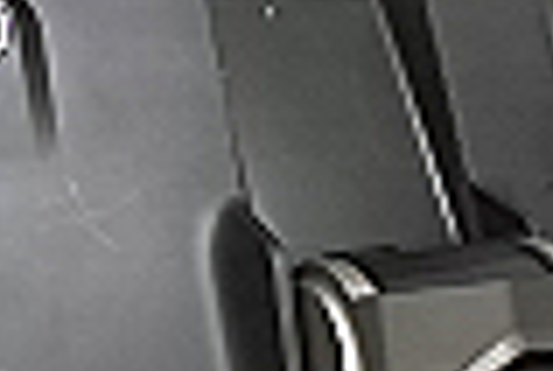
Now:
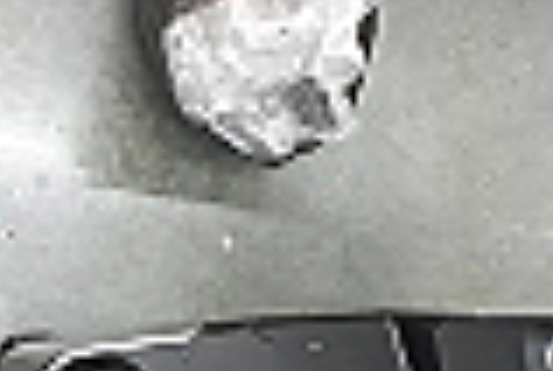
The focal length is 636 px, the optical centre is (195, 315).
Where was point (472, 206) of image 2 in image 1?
out of view
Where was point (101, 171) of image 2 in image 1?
out of view
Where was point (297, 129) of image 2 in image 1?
out of view
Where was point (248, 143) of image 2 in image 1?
out of view
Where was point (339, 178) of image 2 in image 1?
out of view
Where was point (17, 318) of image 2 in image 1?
out of view
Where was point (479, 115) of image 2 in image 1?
out of view
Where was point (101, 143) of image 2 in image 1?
out of view
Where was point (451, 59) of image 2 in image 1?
out of view
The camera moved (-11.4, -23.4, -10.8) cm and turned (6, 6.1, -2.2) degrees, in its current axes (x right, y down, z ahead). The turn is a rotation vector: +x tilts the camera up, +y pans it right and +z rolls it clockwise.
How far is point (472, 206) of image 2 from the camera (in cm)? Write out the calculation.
Same point in image 1: out of view, so can't triangulate
Depth by eye ≈ 112.5 cm
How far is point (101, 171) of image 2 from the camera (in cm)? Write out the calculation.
Same point in image 1: out of view, so can't triangulate
Depth by eye ≈ 84.5 cm
